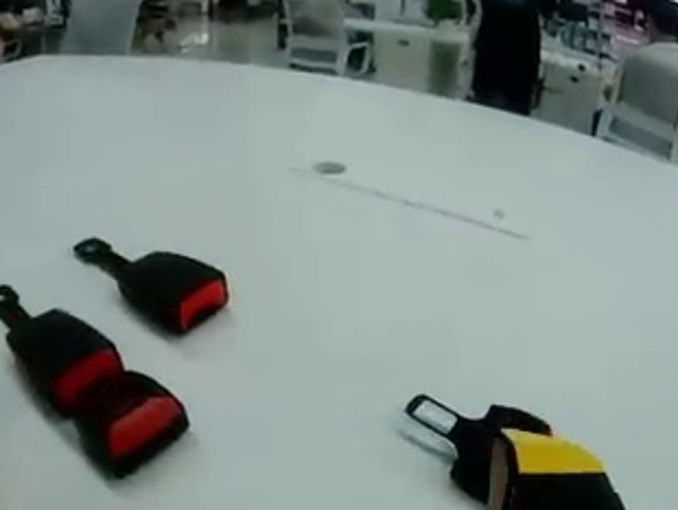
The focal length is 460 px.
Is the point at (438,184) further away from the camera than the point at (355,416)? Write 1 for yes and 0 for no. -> 1
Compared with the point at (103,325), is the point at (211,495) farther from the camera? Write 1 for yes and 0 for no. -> 0
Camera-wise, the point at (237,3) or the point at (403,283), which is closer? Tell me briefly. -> The point at (403,283).
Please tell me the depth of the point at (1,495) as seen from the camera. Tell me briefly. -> Roughly 17.0 cm.
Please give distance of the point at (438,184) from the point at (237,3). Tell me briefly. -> Around 569.7 cm.
